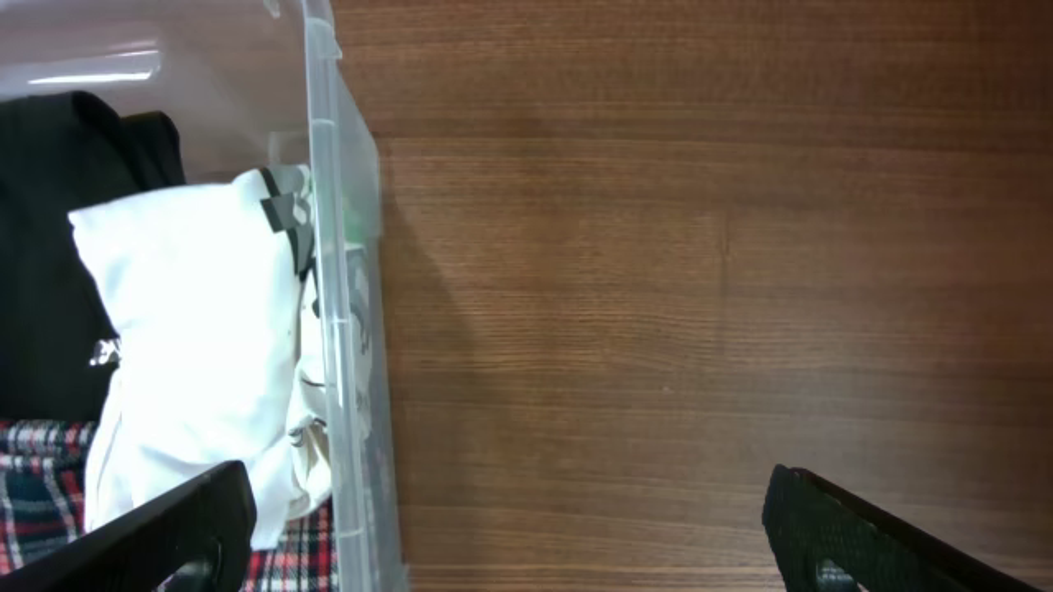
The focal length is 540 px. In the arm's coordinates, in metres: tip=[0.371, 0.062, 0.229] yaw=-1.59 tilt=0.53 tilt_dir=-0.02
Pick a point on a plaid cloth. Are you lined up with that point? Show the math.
Plaid cloth: pixel (41, 444)
Where the gripper would land: (522, 390)
Gap right in the image ≈ -0.238 m
Gap up in the image ≈ -0.024 m
Image right, in the arm's axes = (cos(yaw), sin(yaw)) = (cos(-1.59), sin(-1.59)) = (-0.019, -1.000)
Image up, in the arm's axes = (-sin(yaw), cos(yaw)) = (1.000, -0.019)
Move = gap right × image right + gap up × image up = -0.238 × (-0.019, -1.000) + (-0.024) × (1.000, -0.019) = (-0.019, 0.238) m
New position = tip + move = (0.371, 0.062) + (-0.019, 0.238) = (0.352, 0.300) m
Distance to move = √((-0.019)² + 0.238²) = 0.239 m
Lined up (within 0.02 m)? 0.239 ≥ 0.02, so no
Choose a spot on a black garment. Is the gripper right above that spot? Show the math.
Black garment: pixel (86, 157)
Where the gripper would land: (522, 390)
Gap right in the image ≈ -0.223 m
Gap up in the image ≈ 0.121 m
Image right, in the arm's axes = (cos(yaw), sin(yaw)) = (cos(-1.59), sin(-1.59)) = (-0.019, -1.000)
Image up, in the arm's axes = (-sin(yaw), cos(yaw)) = (1.000, -0.019)
Move = gap right × image right + gap up × image up = -0.223 × (-0.019, -1.000) + 0.121 × (1.000, -0.019) = (0.125, 0.221) m
New position = tip + move = (0.371, 0.062) + (0.125, 0.221) = (0.496, 0.283) m
Distance to move = √(0.125² + 0.221²) = 0.254 m
Lined up (within 0.02 m)? 0.254 ≥ 0.02, so no
